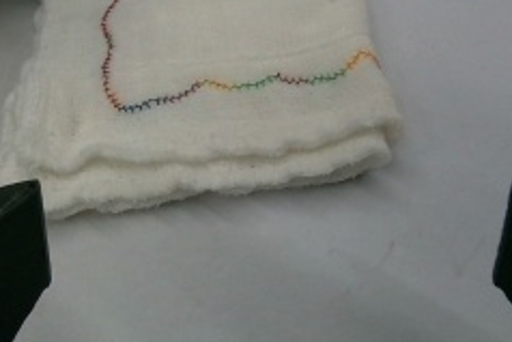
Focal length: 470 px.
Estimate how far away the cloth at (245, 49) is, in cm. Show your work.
Real size ~ 12.9 cm
Edges: (21, 80), (369, 33)
Size in the image = sqrt((369 - 21)**2 + (80 - 33)**2) = 351 px
Distance = focal length * real size / size in the image = 470 * 12.9 / 351 = 17.3 cm
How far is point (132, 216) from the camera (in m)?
0.152
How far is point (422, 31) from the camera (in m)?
0.183
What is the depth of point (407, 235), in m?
0.136
